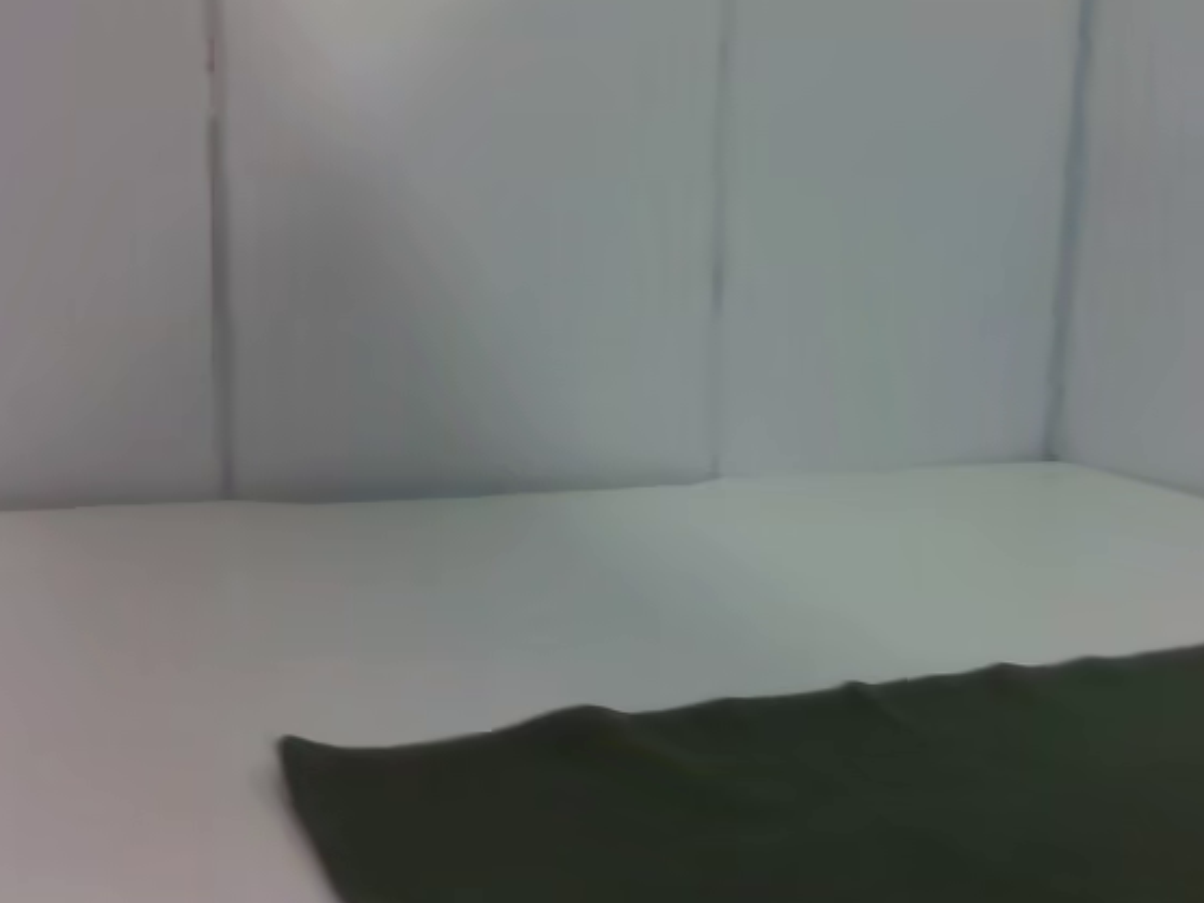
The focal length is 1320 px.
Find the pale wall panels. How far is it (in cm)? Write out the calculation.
Position in the image: (477, 185)
Endpoints: (230, 199), (713, 199)
Apparent size = 713 − 230 = 483 px
Actual size ≈ 36.7 cm
Distance from the camera = focal length × actual size / apparent size = 1320 × 36.7 / 483 = 100.3 cm
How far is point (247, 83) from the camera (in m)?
0.88
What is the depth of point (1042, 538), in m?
0.95
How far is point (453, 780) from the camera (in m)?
0.50
